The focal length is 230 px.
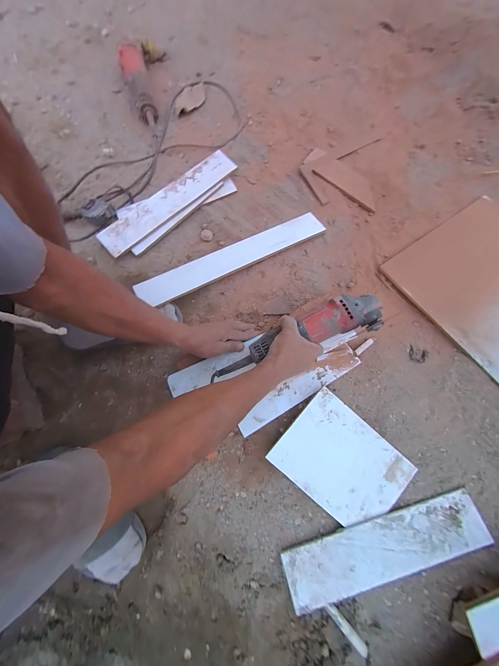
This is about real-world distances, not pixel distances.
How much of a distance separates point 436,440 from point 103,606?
0.717 metres

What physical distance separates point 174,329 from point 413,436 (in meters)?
0.531

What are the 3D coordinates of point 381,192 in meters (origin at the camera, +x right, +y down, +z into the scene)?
(0.378, -0.402, 0.666)

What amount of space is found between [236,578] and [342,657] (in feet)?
0.700

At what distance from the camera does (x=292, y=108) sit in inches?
28.45

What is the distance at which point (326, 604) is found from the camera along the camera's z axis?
403mm

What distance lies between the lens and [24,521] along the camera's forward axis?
0.476ft

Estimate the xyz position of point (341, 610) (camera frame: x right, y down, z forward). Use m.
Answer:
(0.165, 0.501, 0.420)

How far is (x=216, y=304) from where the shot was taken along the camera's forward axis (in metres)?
0.560

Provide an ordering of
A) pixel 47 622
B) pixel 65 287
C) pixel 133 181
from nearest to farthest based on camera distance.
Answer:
pixel 65 287 < pixel 47 622 < pixel 133 181

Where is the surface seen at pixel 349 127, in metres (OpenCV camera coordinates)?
(0.302, -0.624, 0.705)

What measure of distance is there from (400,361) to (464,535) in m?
0.330

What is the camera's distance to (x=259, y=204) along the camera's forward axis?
637 mm

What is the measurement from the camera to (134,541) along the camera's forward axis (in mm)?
421

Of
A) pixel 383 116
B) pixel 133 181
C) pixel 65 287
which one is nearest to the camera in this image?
pixel 65 287

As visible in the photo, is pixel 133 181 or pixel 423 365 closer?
pixel 423 365

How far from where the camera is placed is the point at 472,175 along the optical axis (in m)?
0.690

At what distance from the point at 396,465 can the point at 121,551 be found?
532 mm

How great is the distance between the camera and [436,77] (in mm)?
744

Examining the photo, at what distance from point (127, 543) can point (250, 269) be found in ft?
1.962

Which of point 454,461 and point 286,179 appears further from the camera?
point 286,179

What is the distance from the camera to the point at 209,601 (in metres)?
0.431

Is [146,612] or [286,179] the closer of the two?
[146,612]
